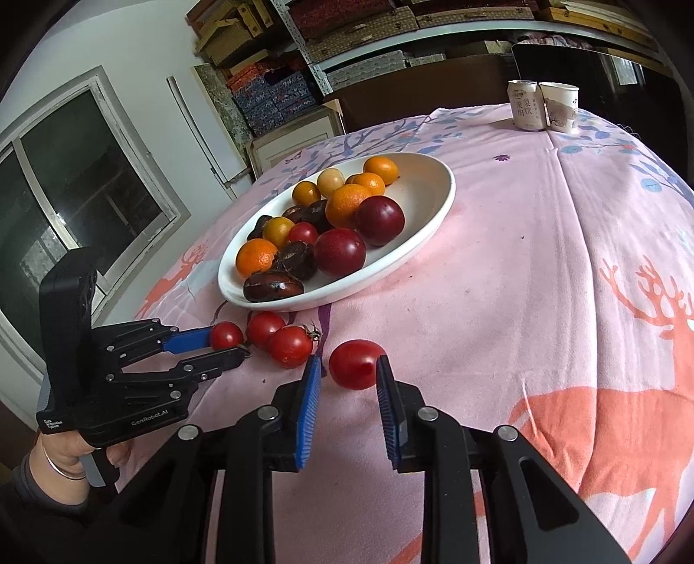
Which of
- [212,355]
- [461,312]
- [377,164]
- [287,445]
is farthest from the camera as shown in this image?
[377,164]

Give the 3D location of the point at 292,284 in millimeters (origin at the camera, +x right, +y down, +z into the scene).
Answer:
(-40, -8, 188)

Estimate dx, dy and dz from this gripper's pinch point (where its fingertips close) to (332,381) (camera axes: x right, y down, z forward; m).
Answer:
(-0.011, 0.015, 0.028)

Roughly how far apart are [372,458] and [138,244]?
1464mm

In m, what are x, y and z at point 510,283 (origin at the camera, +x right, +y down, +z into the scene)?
(0.106, -0.008, 0.153)

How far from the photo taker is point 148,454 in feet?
0.504

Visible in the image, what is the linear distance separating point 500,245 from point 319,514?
8.34 inches

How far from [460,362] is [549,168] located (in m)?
0.265

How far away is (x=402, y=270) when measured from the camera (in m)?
0.201

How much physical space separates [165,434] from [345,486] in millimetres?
167

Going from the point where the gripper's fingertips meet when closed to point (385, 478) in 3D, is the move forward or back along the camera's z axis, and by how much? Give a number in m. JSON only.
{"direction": "back", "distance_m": 0.025}

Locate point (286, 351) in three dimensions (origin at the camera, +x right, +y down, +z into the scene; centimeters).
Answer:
(-4.0, 3.5, 16.3)

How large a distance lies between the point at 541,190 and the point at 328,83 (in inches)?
51.88

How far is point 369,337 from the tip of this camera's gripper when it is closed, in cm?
4.3

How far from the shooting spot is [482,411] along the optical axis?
10.9cm

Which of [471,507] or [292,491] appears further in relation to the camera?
[292,491]

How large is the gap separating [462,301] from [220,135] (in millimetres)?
1688

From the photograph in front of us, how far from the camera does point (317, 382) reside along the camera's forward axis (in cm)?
11.1

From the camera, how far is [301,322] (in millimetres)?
205

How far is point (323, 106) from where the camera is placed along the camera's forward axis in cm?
107.4

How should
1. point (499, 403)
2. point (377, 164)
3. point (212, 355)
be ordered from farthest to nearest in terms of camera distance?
point (377, 164) > point (212, 355) > point (499, 403)

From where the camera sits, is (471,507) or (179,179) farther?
(179,179)

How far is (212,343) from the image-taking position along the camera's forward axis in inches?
7.71

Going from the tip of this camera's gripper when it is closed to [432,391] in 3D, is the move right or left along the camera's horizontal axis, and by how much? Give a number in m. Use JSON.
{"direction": "right", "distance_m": 0.042}

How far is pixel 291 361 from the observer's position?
0.538 ft

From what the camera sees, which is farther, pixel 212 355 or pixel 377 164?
pixel 377 164

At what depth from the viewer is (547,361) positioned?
109 millimetres
